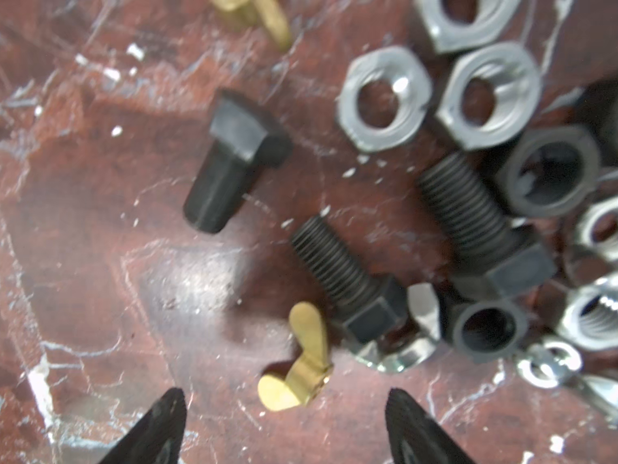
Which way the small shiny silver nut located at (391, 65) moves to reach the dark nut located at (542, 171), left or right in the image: right.
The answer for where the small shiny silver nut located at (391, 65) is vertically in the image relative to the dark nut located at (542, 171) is up.
